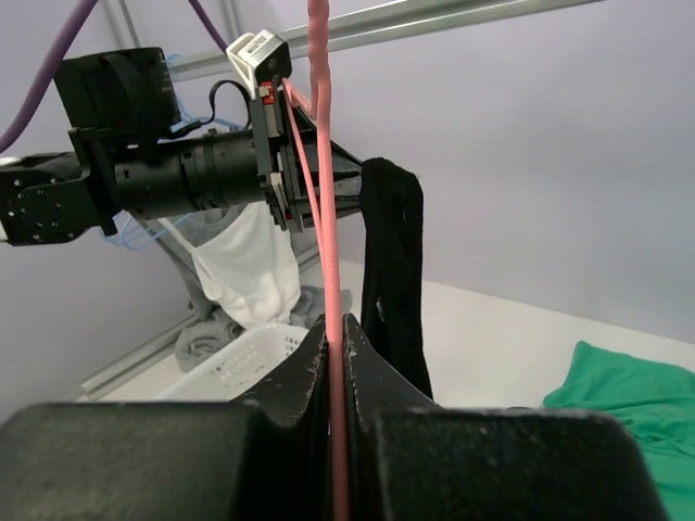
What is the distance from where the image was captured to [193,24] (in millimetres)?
853

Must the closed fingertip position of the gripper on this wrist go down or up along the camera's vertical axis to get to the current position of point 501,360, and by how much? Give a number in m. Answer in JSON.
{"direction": "down", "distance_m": 0.133}

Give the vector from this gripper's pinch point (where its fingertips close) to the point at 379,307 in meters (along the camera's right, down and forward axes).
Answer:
(0.026, 0.010, 0.148)

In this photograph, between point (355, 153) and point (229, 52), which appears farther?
point (355, 153)

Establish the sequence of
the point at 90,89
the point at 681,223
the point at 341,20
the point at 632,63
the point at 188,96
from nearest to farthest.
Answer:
1. the point at 90,89
2. the point at 341,20
3. the point at 632,63
4. the point at 681,223
5. the point at 188,96

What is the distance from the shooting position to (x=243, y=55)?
0.335 meters

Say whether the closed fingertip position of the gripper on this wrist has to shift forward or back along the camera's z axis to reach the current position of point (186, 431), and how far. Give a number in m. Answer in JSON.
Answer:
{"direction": "back", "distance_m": 0.116}

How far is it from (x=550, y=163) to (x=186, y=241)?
22.98 inches

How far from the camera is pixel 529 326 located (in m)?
0.737

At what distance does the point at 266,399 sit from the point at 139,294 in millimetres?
901

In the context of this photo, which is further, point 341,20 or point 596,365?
point 596,365

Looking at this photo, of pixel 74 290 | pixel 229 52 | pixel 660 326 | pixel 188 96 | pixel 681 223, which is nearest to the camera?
pixel 229 52

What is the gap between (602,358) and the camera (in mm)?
631

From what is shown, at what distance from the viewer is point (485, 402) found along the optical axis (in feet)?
1.984

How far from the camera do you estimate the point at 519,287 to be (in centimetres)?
78.7

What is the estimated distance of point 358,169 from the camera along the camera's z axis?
325 mm

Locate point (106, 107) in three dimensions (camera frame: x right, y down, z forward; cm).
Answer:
(-16.6, -10.8, 29.0)

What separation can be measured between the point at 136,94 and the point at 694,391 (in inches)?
27.96

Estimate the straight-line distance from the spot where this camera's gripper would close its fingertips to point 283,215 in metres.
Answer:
0.182

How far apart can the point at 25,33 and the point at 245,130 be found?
0.605m

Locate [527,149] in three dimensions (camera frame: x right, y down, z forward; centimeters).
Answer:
(28.2, -18.0, 66.3)

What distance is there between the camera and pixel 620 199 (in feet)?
2.007

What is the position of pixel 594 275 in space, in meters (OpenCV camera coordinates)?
(0.402, 0.018, 0.687)

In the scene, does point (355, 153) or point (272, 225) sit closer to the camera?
point (272, 225)

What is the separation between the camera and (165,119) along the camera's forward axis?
0.302m

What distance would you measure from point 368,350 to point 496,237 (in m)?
0.713

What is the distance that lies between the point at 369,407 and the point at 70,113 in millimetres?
324
